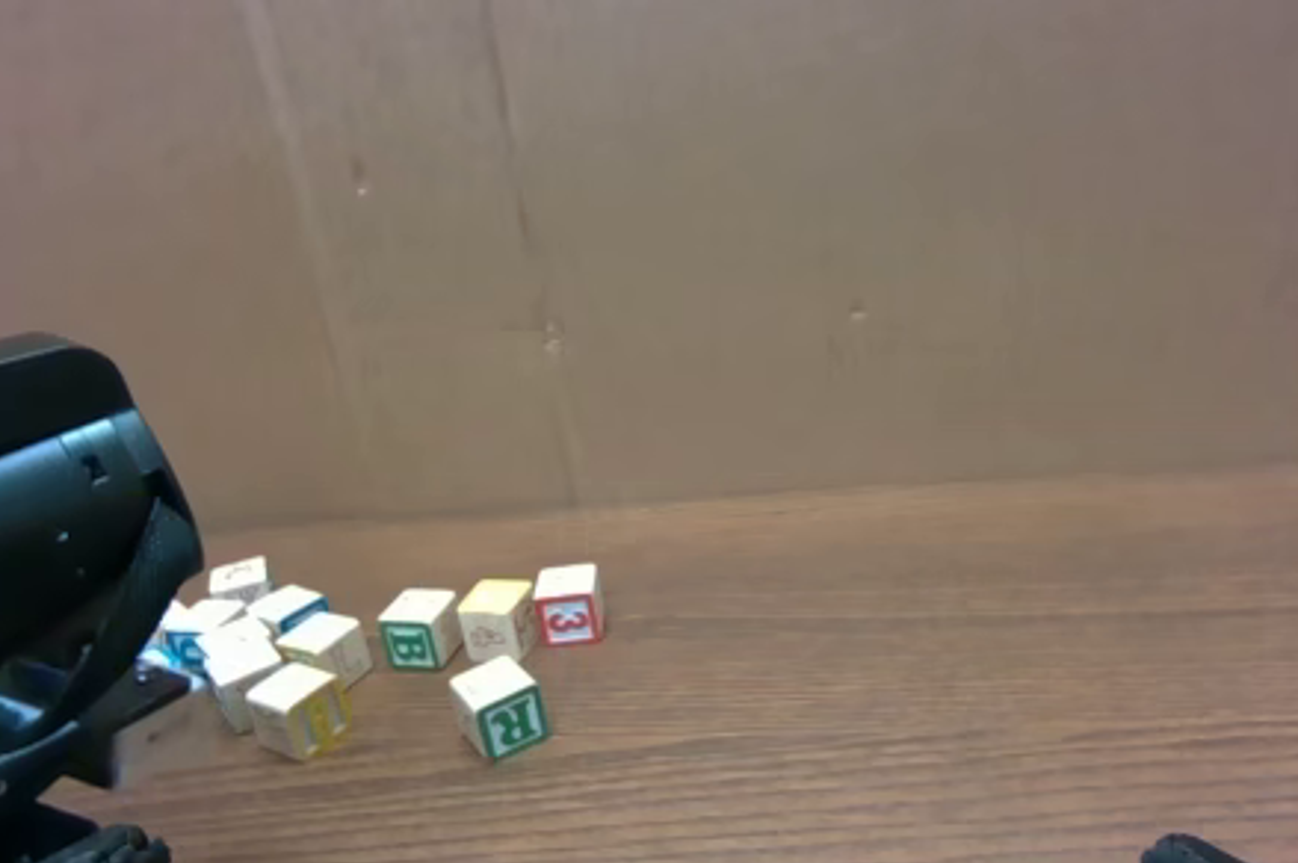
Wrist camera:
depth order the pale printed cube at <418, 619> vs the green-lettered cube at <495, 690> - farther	The pale printed cube.
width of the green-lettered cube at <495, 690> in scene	3.6 centimeters.
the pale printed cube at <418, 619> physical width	4.0 centimeters.
